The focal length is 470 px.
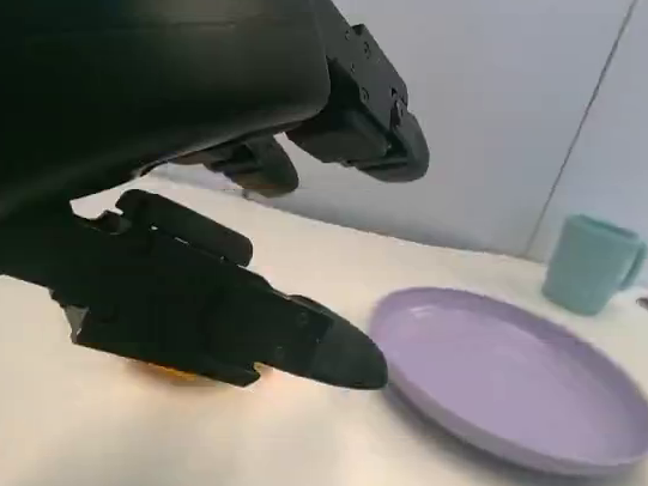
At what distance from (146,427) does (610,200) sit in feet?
2.029

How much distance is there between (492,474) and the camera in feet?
0.882

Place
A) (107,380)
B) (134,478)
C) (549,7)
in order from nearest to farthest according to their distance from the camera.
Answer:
(134,478) → (107,380) → (549,7)

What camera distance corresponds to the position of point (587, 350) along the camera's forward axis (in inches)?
15.30

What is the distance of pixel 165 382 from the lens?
0.284m

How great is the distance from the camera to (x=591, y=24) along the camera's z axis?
0.521 meters

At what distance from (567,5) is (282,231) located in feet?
1.371

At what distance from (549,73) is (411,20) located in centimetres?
17.7

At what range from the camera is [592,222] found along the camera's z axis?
53.3cm

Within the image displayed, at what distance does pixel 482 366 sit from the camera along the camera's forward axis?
1.199ft

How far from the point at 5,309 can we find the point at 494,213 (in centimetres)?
54.5

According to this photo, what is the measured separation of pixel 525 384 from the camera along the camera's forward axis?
356 millimetres

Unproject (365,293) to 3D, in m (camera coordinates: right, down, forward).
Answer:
(0.041, 0.049, 0.462)

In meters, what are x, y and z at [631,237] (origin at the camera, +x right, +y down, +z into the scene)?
(0.339, -0.006, 0.506)

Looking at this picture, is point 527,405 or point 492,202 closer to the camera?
point 527,405

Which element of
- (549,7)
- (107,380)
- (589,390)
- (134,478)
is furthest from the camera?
(549,7)

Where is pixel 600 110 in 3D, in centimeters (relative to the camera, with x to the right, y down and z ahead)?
(34.1, -16.4, 56.3)

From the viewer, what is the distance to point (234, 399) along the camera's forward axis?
283mm

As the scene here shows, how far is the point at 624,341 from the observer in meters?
0.477

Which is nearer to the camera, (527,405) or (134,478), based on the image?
(134,478)

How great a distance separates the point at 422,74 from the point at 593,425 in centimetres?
40.6

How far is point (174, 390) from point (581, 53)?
0.559 meters

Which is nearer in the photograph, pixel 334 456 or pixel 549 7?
pixel 334 456
